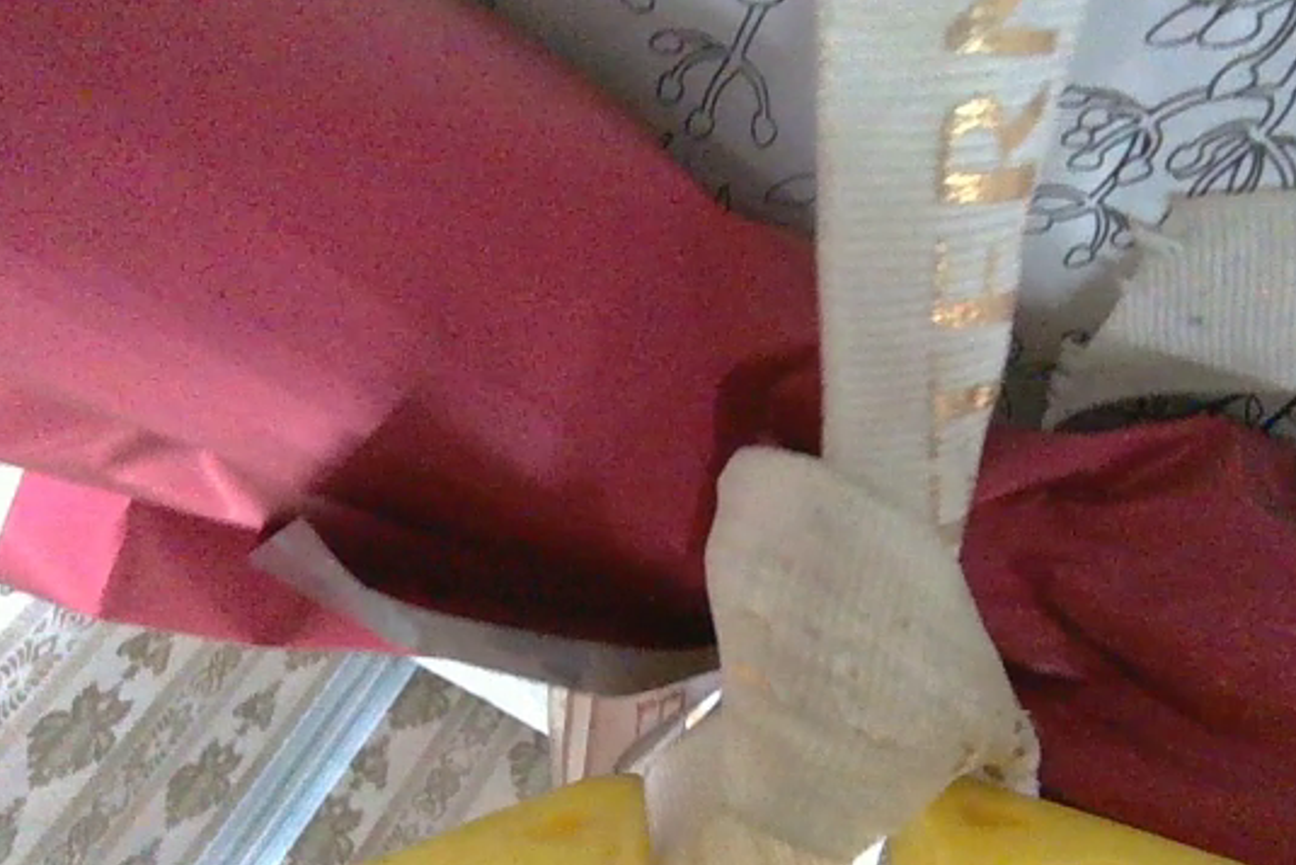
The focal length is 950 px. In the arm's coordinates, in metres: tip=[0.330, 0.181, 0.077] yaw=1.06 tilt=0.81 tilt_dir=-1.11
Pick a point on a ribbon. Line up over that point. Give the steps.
Ribbon: pixel (836, 616)
Going straight down, the gripper lands at: (1021, 347)
Offset right in the image ≈ -0.002 m
Offset up in the image ≈ 0.023 m, ignoring height (the point only appears below the landing spot because of the viewpoint)
Image right, in the arm's axes = (cos(yaw), sin(yaw)) = (cos(1.06), sin(1.06)) = (0.489, 0.872)
Image up, in the arm's axes = (-sin(yaw), cos(yaw)) = (-0.872, 0.489)
Move = offset right · image right + offset up · image up = -0.002 · (0.489, 0.872) + 0.023 · (-0.872, 0.489) = (-0.021, 0.010) m
Goal = tip + move = (0.330, 0.181) + (-0.021, 0.010) = (0.309, 0.191) m
Distance to move = √((-0.021)² + 0.010²) = 0.023 m
Already lined up (within 0.02 m)? 0.023 ≥ 0.02, so no
